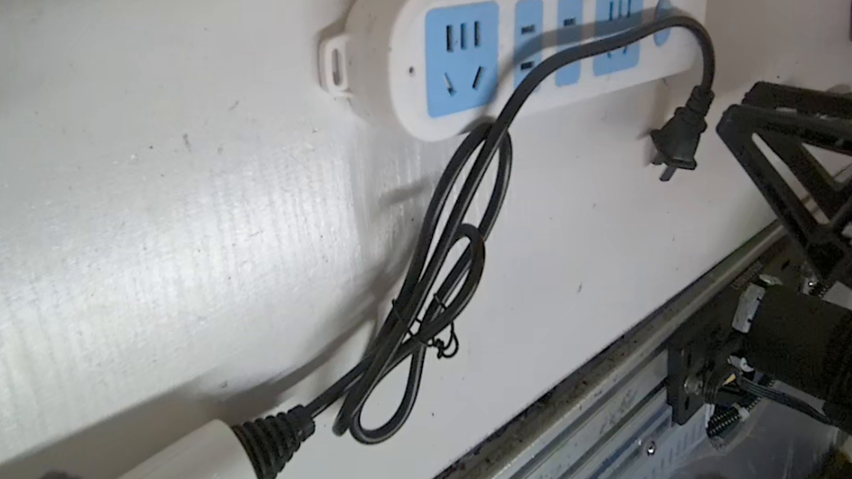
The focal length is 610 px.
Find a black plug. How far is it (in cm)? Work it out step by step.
Location: (675, 136)
Edges: (664, 180), (687, 99)
Size in the image = sqrt((687 - 664)^2 + (180 - 99)^2) = 84 px
True size ≈ 4.5 cm
Depth = focal length * true size / size in the image = 610 * 4.5 / 84 = 32.7 cm
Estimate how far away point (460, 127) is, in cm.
21.4
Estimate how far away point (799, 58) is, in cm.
44.3
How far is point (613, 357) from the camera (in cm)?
37.3
